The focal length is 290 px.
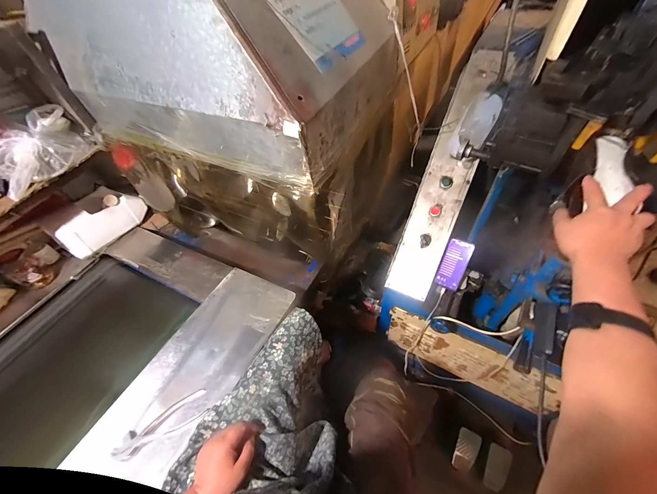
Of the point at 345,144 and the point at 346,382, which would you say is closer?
the point at 345,144

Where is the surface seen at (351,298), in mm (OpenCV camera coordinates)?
(101, 222, 1230)

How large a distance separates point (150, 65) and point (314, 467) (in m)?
0.878

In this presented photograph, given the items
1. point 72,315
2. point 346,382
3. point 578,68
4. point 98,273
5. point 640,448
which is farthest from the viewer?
point 346,382

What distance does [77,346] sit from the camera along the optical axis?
30.05 inches

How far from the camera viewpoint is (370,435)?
580 mm

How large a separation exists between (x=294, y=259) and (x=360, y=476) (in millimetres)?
622

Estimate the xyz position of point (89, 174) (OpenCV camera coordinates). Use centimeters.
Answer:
(-93.0, -28.3, 110.8)

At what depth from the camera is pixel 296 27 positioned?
0.537 meters

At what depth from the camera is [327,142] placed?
60.4cm

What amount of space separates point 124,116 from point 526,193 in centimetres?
124.0

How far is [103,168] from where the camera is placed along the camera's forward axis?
3.740 feet

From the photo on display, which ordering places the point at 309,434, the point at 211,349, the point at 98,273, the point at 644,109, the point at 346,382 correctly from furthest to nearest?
the point at 346,382
the point at 98,273
the point at 211,349
the point at 309,434
the point at 644,109

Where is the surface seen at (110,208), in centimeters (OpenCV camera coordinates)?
(-71.2, -12.5, 93.0)

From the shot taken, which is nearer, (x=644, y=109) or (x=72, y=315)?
(x=644, y=109)

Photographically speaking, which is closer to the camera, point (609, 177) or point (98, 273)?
point (609, 177)

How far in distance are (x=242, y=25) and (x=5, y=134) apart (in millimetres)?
715

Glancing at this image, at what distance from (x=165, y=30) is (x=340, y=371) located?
121.8 centimetres

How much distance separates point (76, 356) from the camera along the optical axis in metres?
0.759

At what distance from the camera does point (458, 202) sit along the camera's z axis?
83.7 cm

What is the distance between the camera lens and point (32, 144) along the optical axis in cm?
71.6

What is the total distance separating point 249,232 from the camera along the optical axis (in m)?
0.984

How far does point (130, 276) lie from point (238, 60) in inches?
28.92
